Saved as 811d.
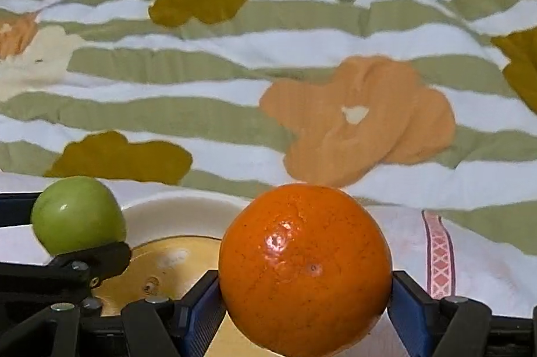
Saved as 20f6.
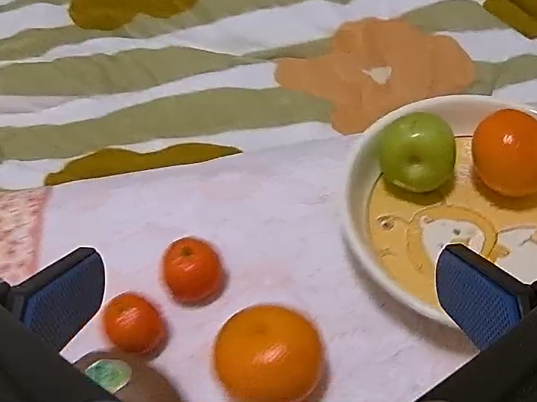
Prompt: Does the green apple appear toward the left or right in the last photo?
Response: Right

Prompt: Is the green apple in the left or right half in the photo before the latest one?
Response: Left

